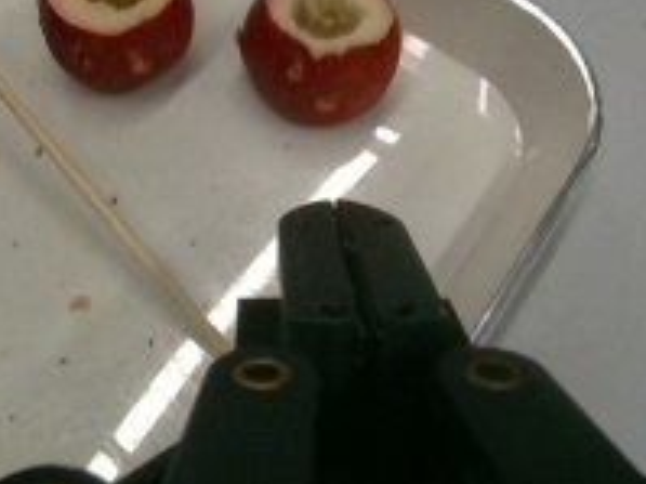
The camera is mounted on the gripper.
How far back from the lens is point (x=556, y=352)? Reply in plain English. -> Its depth is about 13.1 cm.
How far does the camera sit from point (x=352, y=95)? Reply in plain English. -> Estimated at 13.4 cm.
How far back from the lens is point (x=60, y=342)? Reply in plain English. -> I'd estimate 11.6 cm.
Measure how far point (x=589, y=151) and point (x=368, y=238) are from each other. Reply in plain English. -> ~5.7 cm
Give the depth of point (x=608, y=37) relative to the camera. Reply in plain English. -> Around 17.0 cm.
